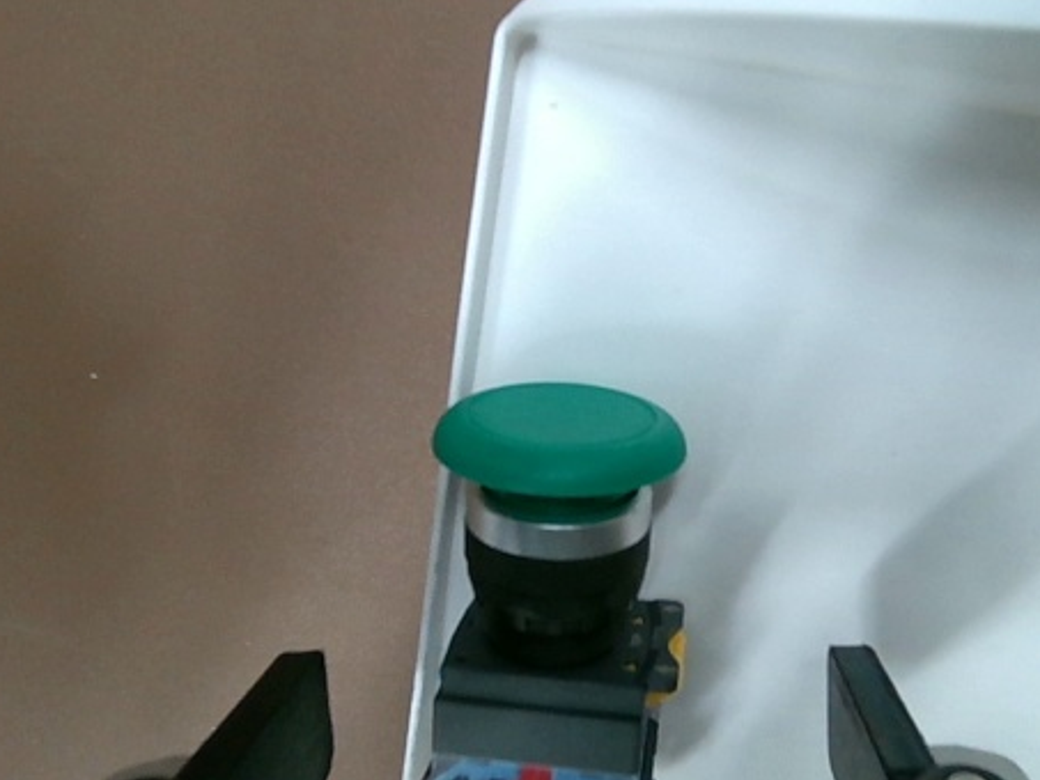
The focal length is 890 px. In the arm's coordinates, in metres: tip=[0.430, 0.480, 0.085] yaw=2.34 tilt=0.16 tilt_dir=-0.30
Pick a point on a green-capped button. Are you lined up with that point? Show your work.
Green-capped button: pixel (559, 480)
Going straight down, the gripper lands at: (578, 668)
Offset right in the image ≈ 0.003 m
Offset up in the image ≈ 0.047 m
Image right, in the arm's axes = (cos(yaw), sin(yaw)) = (cos(2.34), sin(2.34)) = (-0.696, 0.718)
Image up, in the arm's axes = (-sin(yaw), cos(yaw)) = (-0.718, -0.696)
Move = offset right × image right + offset up × image up = 0.003 × (-0.696, 0.718) + 0.047 × (-0.718, -0.696) = (-0.036, -0.031) m
New position = tip + move = (0.430, 0.480) + (-0.036, -0.031) = (0.394, 0.449) m
Distance to move = √((-0.036)² + (-0.031)²) = 0.048 m
Lined up (within 0.02 m)? 0.048 ≥ 0.02, so no
